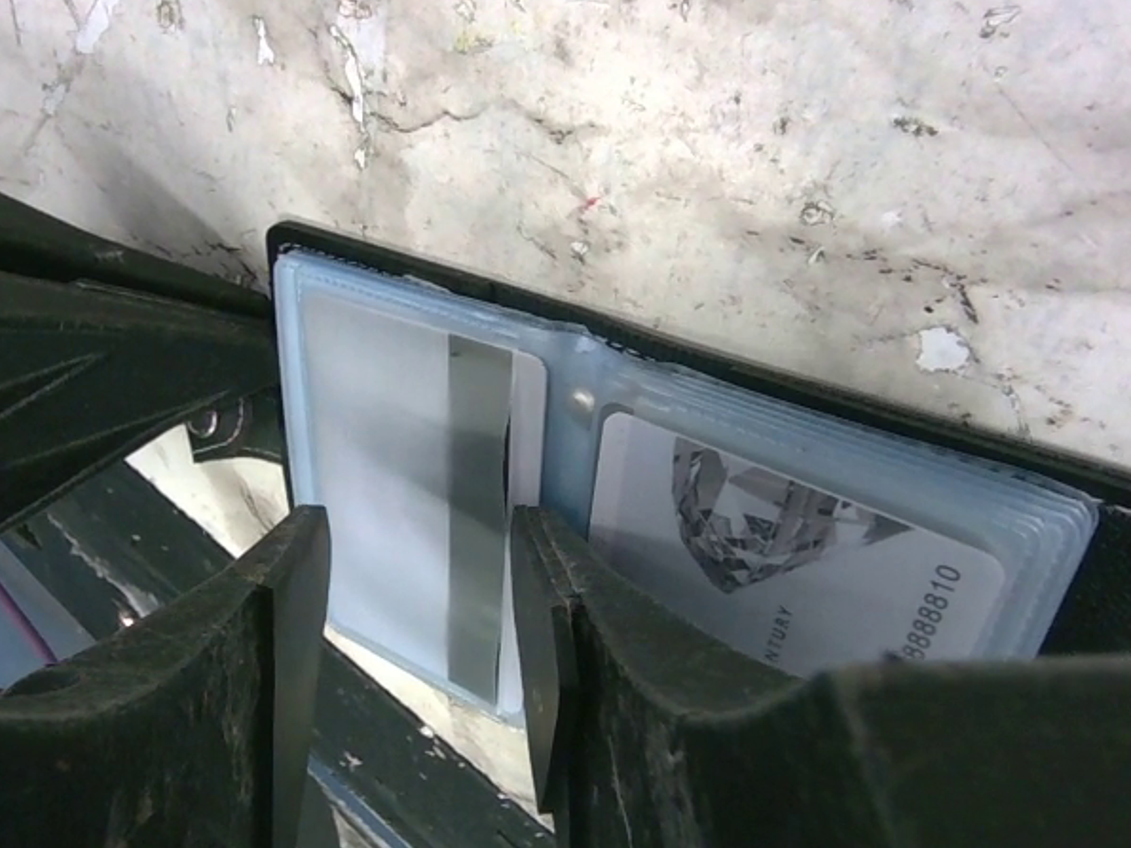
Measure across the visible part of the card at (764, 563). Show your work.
Physical span ≈ 5.4 cm
Edge pixels: (595, 499), (976, 645)
Span in the image = √((976 - 595)² + (645 - 499)²) = 408 px
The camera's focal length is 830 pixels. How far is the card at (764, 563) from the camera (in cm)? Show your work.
Distance from the camera = focal length · physical span / span in the image = 830 · 5.4 / 408 = 11.0 cm
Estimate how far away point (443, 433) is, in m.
0.153
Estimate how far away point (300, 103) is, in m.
0.154
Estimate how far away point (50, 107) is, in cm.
21.1
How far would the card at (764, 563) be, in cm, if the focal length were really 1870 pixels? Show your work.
Distance from the camera = focal length · physical span / span in the image = 1870 · 5.4 / 408 = 24.8 cm
